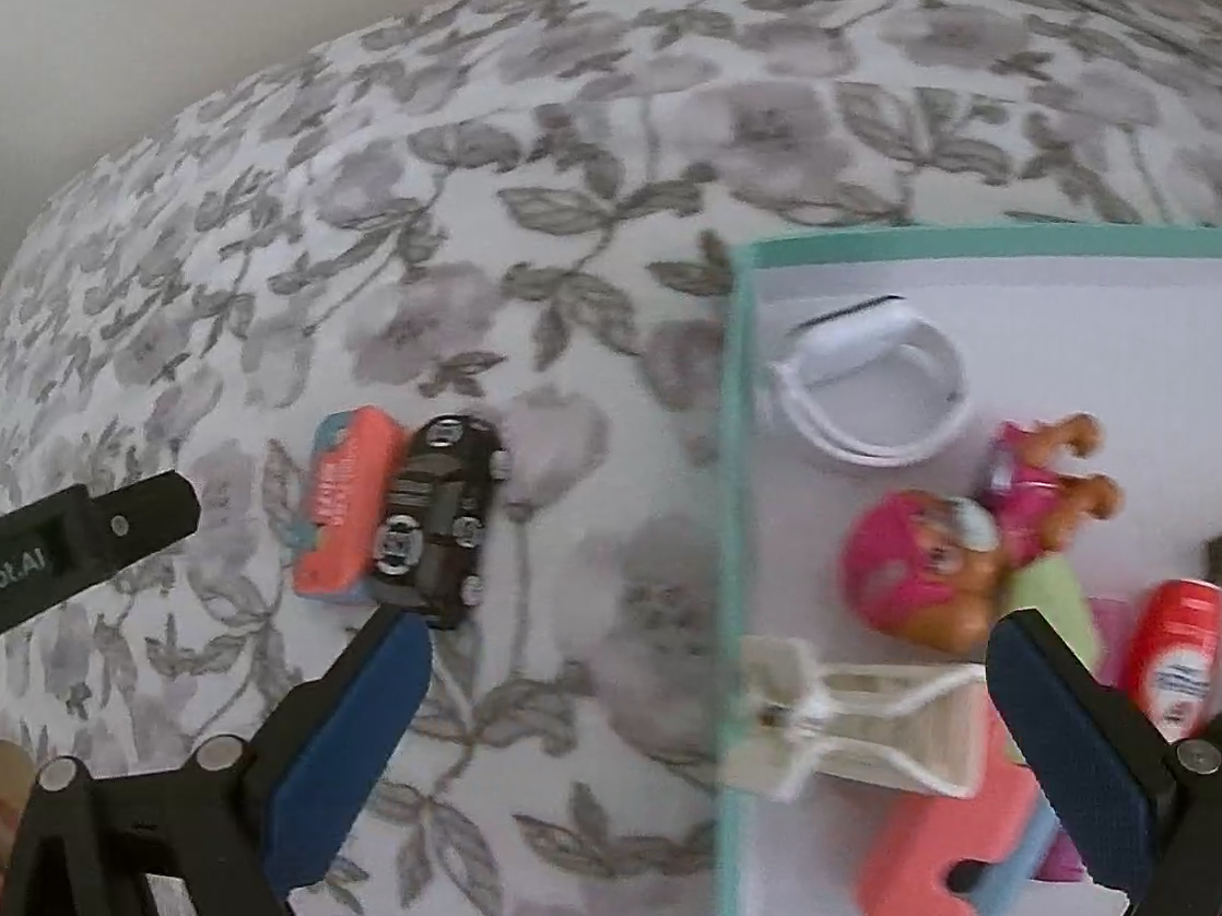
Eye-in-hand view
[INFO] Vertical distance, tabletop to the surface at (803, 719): 53 mm.
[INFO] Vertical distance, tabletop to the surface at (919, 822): 26 mm.
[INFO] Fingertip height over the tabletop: 63 mm.
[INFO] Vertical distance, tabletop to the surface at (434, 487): 24 mm.
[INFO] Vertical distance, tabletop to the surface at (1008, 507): 29 mm.
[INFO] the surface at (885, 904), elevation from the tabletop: 24 mm.
